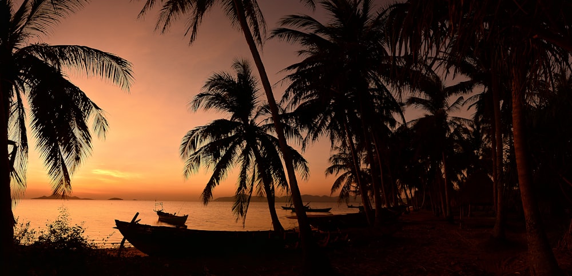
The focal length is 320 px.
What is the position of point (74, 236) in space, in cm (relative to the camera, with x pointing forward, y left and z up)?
(838, 561, -262)

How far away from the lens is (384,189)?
67.4ft

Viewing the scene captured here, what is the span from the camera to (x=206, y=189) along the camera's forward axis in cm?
1462

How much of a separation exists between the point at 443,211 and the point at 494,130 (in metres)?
12.6

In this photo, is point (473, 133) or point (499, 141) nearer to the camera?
point (499, 141)

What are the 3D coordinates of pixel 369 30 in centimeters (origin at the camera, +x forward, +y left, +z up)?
(560, -148, 191)

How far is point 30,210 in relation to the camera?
256 feet

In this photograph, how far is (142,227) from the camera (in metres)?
11.4

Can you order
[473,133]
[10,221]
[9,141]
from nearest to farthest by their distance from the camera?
[10,221] < [9,141] < [473,133]

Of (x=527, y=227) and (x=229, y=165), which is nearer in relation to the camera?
(x=527, y=227)

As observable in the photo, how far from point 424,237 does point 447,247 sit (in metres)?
2.46

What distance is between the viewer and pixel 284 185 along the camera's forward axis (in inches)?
562

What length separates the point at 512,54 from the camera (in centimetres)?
464

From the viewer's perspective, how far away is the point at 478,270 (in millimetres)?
8531

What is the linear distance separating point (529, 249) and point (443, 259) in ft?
11.8

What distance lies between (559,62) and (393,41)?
96.3 inches

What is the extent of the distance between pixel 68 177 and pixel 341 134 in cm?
1232

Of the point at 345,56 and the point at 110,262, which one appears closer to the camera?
the point at 110,262

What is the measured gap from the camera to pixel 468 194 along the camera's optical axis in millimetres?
27328

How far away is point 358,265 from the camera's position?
32.3 ft

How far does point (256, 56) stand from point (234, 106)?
20.4 ft

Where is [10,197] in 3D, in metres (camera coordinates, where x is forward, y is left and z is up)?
(6.45, 5.63, -1.21)

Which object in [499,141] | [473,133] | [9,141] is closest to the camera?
[9,141]
